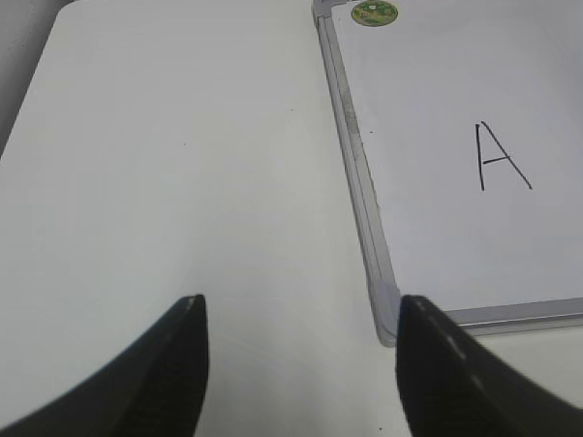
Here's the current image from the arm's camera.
pixel 466,125 depth estimate = 46.3 centimetres
pixel 425,182 distance to camera = 42.7 centimetres
camera range to the pale table @ 169,162 = 46.9 centimetres
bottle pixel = not in frame
